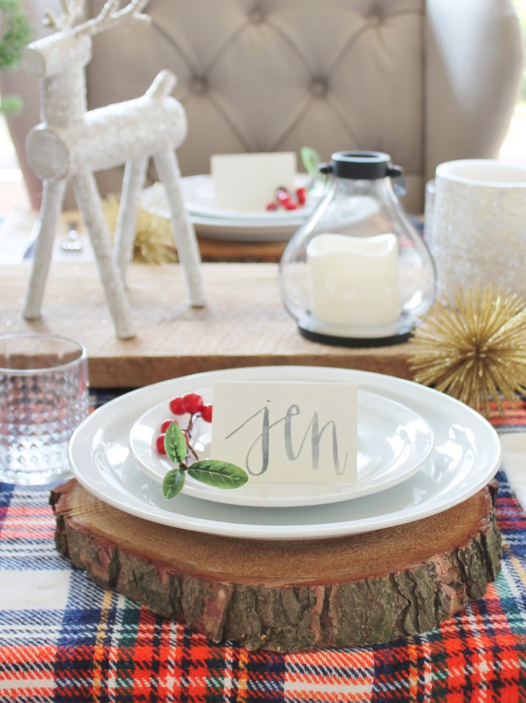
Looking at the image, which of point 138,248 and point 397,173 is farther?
point 138,248

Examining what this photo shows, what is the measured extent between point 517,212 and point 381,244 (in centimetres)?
16

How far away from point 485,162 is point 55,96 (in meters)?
0.48

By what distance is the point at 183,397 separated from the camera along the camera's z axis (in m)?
0.65

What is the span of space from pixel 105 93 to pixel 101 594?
154 cm

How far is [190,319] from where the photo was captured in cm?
101

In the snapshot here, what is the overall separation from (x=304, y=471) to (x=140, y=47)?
59.8 inches

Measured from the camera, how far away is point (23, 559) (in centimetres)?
61

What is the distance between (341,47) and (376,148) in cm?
23

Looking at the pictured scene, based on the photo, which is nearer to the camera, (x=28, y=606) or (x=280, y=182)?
(x=28, y=606)

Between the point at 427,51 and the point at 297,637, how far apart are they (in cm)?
165

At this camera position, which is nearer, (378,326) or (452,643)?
(452,643)

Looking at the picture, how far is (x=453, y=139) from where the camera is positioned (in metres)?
1.83

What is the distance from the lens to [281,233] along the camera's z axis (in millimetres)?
1292

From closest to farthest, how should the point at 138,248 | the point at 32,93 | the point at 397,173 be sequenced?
1. the point at 397,173
2. the point at 138,248
3. the point at 32,93

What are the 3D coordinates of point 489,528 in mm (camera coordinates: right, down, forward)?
(144, 112, 581)

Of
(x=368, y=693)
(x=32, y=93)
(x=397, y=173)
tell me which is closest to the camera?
(x=368, y=693)

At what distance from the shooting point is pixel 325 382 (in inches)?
26.9

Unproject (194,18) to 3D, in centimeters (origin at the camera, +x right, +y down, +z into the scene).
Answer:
(-14, -70, 191)

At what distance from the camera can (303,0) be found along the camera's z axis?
192cm

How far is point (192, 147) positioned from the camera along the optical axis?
195 centimetres

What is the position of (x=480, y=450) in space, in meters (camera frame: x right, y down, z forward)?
(0.15, 0.07, 0.62)

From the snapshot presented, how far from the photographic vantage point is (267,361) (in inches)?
35.5
